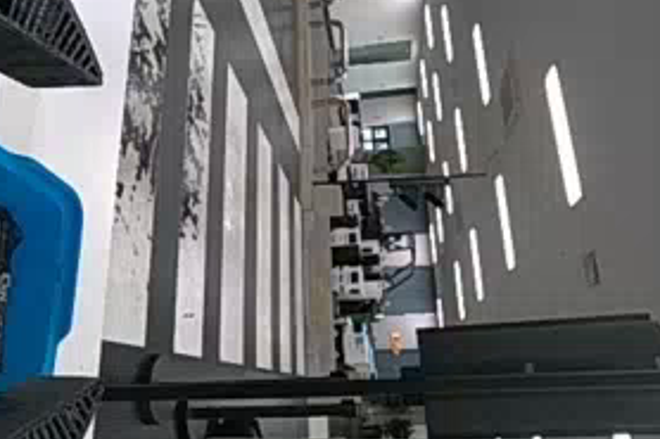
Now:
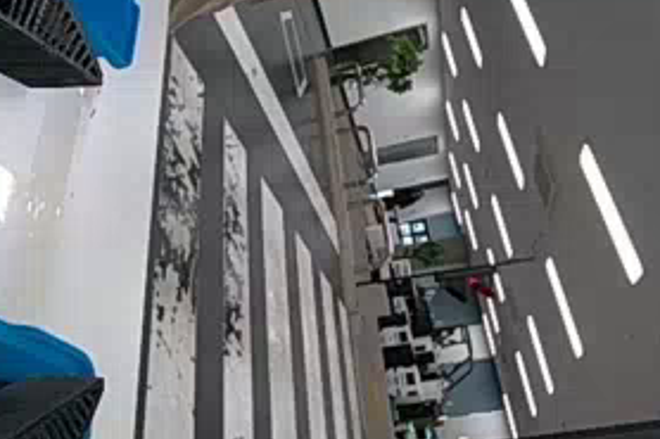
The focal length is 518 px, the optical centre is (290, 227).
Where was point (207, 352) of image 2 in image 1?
[164, 232]
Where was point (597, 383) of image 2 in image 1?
[522, 294]
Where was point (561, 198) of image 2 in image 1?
[521, 117]
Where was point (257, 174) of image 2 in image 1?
[224, 59]
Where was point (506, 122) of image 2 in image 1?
[482, 34]
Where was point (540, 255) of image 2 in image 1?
[491, 171]
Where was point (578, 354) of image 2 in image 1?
[510, 267]
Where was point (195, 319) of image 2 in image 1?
[154, 199]
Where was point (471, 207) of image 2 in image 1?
[434, 119]
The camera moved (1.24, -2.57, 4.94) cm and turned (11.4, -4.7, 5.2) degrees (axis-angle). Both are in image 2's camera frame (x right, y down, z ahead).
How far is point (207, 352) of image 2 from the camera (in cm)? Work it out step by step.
In image 1: (164, 232)
Lens distortion: small
With the camera's turn undone = (164, 232) rotated by (-11.4, 4.7, -5.2) degrees = (212, 345)
Disparity in y = 345 - 352 = -7 px, too small to triangulate
Estimated depth ≈ 253.7 cm
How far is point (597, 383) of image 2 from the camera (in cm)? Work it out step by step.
In image 1: (522, 294)
Lens distortion: small
With the camera's turn undone = (522, 294) rotated by (-11.4, 4.7, -5.2) degrees = (598, 383)
Disparity in x = 598 - 597 = 1 px, too small to triangulate
Estimated depth ≈ 573.1 cm
